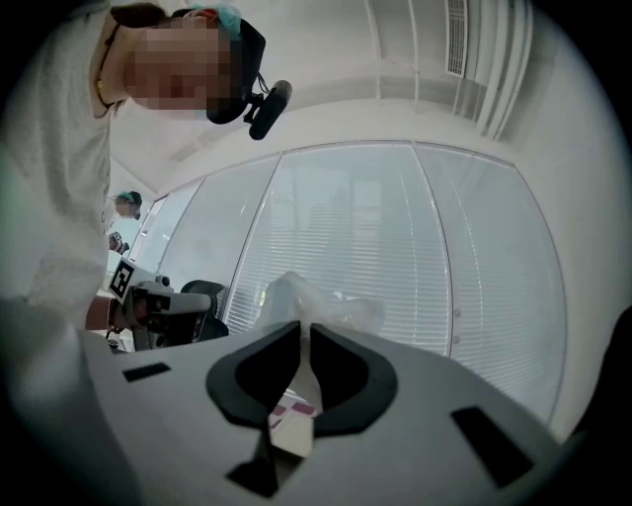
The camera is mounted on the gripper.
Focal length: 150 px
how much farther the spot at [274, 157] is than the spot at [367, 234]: 0.508 m
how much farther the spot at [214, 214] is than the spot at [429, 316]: 0.637 m
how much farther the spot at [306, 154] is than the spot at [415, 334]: 0.620 m
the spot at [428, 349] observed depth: 0.440 m
